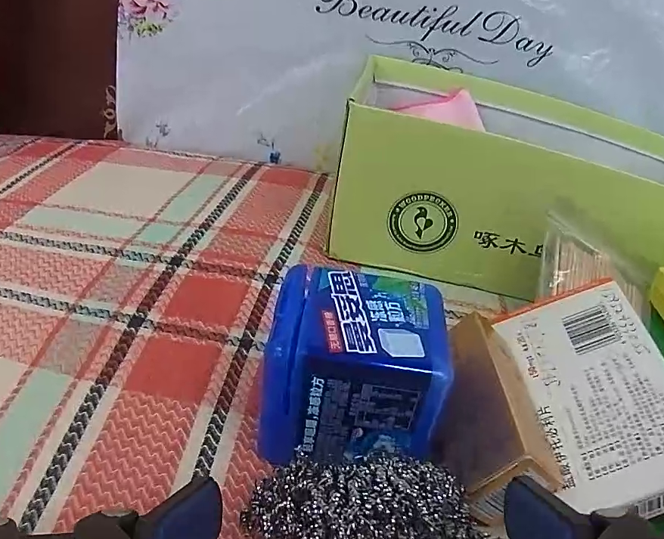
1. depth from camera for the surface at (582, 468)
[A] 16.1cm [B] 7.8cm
A
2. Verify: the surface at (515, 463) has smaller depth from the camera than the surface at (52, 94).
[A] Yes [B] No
A
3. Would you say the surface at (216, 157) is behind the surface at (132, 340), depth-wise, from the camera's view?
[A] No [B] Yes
B
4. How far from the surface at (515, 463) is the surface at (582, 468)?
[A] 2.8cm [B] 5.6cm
A
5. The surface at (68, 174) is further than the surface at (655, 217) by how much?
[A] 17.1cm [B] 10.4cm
B
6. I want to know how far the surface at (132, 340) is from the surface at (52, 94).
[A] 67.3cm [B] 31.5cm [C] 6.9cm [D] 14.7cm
B
